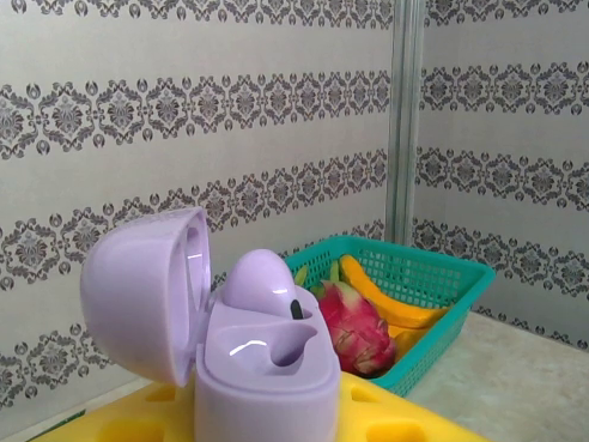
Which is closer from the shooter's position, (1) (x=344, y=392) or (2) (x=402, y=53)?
(1) (x=344, y=392)

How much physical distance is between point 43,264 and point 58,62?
21.2cm

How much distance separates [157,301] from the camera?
0.062m

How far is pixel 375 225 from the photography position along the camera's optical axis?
0.903 meters

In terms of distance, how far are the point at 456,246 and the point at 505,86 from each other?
0.277 metres

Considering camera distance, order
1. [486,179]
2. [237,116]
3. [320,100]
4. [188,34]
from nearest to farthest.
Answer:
[188,34], [237,116], [320,100], [486,179]

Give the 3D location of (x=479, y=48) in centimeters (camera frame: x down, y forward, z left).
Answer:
(-26.7, 75.5, -28.6)

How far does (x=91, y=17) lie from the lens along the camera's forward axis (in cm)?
47.9

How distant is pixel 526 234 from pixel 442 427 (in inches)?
30.54

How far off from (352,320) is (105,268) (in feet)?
1.689

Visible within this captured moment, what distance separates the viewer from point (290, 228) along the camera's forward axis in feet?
2.443

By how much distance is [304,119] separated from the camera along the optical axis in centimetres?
72.2

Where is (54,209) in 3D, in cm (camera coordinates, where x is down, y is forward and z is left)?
(-1.3, 48.7, 25.8)

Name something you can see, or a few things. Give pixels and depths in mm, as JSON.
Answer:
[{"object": "open lavender charging case", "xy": [266, 398], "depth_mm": 57}]

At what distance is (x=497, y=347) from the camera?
2.196ft

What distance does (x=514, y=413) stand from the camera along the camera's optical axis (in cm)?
53.9

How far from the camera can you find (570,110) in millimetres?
687

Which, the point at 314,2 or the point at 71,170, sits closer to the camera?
the point at 71,170
